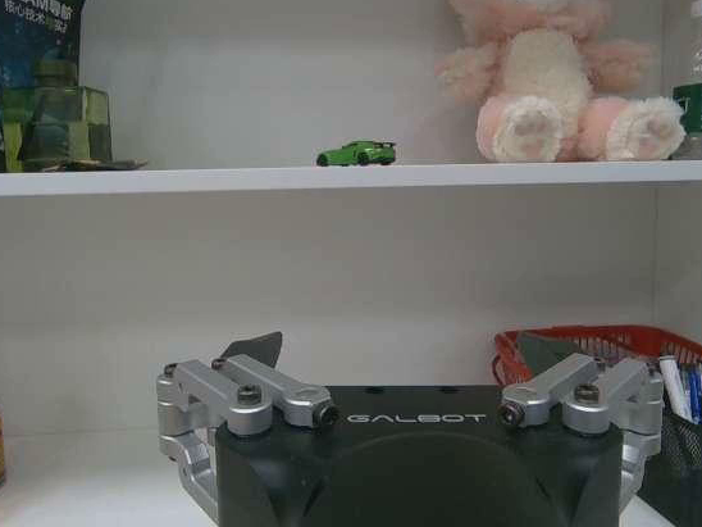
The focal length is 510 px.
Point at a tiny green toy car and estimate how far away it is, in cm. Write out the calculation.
Location: (356, 153)
Edges: (319, 153), (395, 153)
Apparent span = 395 - 319 = 76 px
Physical span ~ 7.7 cm
Depth = focal length * physical span / apparent span = 510 * 7.7 / 76 = 51.7 cm
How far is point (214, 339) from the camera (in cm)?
68.3
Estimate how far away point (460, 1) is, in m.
0.599
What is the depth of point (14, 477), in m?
0.579
